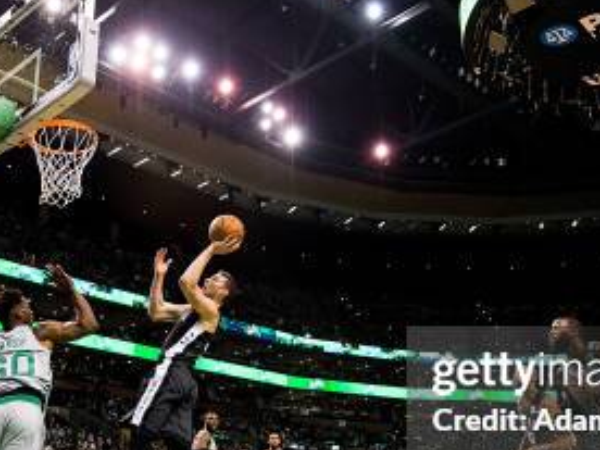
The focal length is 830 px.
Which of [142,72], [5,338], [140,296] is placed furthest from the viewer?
[140,296]

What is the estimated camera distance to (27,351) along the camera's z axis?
15.6 ft

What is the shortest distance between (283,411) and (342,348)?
353cm

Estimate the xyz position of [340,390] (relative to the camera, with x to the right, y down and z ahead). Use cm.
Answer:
(165, 682, 3423)

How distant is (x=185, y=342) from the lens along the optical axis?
5.36 metres

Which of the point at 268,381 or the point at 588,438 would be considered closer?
the point at 588,438

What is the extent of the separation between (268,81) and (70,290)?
20629 mm

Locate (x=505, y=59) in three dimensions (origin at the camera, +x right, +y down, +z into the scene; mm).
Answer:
(2698, -2169, 11041)

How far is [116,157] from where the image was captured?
24.2m

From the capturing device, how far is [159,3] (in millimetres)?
20121

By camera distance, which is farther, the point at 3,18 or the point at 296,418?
the point at 296,418

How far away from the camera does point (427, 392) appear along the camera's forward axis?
36.1 meters

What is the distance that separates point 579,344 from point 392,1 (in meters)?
15.2

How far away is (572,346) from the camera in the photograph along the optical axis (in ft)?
19.1

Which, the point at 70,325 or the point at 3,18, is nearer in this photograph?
the point at 70,325

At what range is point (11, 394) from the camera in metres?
4.66

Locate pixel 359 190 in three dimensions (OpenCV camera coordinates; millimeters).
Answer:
(2198, -1274, 30762)

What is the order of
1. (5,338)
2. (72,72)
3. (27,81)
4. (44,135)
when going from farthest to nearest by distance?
(44,135)
(27,81)
(72,72)
(5,338)

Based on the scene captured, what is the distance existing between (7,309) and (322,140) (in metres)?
24.7

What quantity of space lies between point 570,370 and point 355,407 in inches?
1163

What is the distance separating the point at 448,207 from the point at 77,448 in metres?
16.9

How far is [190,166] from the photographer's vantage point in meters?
24.9

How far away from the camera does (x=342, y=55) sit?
2090 cm
